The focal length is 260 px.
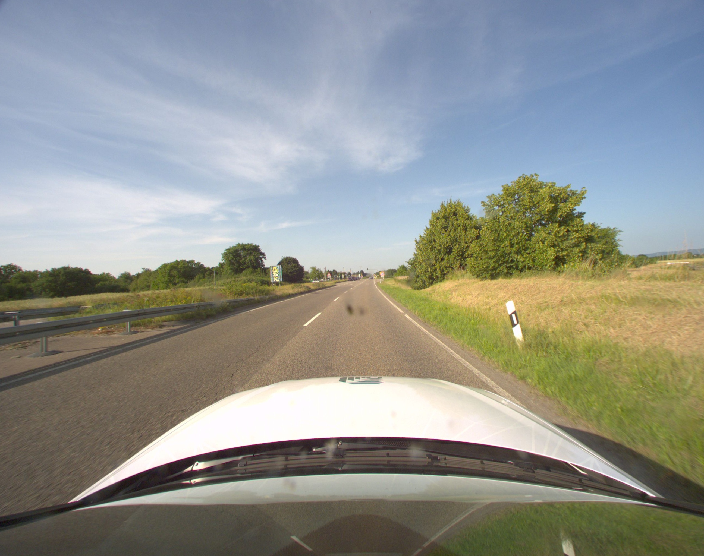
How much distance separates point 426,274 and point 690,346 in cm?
2254

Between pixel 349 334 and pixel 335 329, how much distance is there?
0.91 m

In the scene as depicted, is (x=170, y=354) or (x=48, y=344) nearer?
(x=170, y=354)

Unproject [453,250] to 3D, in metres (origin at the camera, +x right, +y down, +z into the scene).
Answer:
(8.74, -2.30, 23.84)

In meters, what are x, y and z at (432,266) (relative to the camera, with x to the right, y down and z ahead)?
(7.32, -0.99, 25.52)

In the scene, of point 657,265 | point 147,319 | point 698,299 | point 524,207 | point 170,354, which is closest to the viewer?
point 698,299

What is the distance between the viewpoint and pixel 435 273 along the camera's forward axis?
82.5 feet

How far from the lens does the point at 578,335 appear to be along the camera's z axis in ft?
15.9

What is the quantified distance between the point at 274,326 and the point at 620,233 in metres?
83.0

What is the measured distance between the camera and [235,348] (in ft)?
19.0

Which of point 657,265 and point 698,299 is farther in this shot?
point 657,265

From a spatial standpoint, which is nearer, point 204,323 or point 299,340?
point 299,340

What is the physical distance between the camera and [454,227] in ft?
83.2

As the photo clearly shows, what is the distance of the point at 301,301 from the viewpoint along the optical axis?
17153mm

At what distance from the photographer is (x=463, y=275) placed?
64.8ft

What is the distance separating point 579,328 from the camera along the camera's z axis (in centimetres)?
538

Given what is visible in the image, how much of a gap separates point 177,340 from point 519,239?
13.8m

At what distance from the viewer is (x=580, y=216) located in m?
13.9

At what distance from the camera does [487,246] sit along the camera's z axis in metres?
14.1

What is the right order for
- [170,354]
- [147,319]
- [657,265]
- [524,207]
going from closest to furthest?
[170,354]
[657,265]
[147,319]
[524,207]

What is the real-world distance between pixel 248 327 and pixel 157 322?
10.0 ft

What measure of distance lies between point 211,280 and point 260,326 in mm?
78531

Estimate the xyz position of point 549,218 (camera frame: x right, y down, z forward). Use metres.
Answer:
(9.24, -2.74, 12.65)
